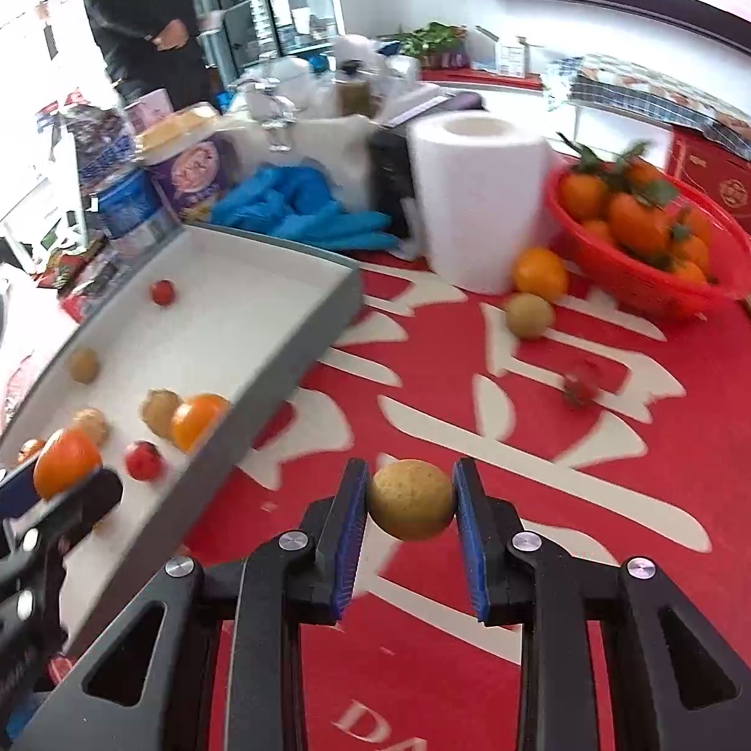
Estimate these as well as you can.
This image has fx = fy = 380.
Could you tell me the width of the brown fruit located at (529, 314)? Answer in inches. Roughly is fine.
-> 1in
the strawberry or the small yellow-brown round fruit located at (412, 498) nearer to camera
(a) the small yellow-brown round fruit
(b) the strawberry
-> a
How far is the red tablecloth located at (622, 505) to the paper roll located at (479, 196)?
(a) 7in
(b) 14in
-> a
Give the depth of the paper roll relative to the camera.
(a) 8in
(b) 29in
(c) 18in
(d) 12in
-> a
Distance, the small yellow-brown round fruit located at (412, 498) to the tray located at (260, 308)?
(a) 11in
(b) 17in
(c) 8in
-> c
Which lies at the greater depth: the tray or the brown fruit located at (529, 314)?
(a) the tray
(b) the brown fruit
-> a
